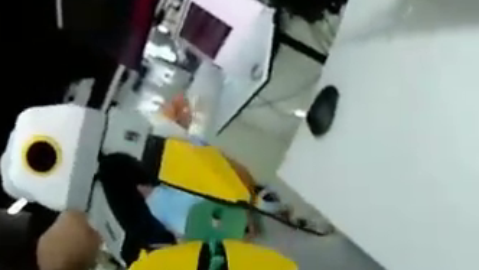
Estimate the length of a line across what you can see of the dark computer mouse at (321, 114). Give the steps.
Actual span ≈ 9.5 cm
Edge pixels: (312, 134), (334, 88)
Span in the image = √((334 - 312)² + (134 - 88)²) = 51 px
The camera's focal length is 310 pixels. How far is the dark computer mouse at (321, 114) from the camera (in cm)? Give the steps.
Depth = focal length × actual span / span in the image = 310 × 9.5 / 51 = 57.7 cm
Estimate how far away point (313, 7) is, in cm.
276.3
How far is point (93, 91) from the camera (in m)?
5.403
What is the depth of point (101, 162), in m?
0.209
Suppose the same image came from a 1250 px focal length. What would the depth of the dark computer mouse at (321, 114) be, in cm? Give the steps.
Depth = focal length × actual span / span in the image = 1250 × 9.5 / 51 = 232.8 cm
